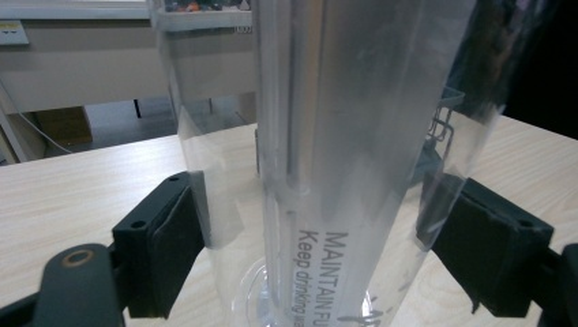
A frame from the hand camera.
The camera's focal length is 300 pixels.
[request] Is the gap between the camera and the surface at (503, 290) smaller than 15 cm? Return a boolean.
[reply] true
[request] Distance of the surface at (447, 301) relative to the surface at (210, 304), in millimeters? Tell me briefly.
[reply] Between the surface at (210, 304) and the surface at (447, 301), the distance is 175 mm.
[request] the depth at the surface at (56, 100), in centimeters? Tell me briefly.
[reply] The distance between the lens and the surface at (56, 100) is 131.3 cm.
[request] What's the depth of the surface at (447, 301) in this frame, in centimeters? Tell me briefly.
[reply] The estimated depth of the surface at (447, 301) from the camera is 22.0 cm.
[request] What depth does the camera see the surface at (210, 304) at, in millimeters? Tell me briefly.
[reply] Seen from the camera, the surface at (210, 304) lies at a depth of 209 mm.
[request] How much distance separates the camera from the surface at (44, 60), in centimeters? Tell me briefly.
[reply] The range from the camera to the surface at (44, 60) is 121.6 cm.
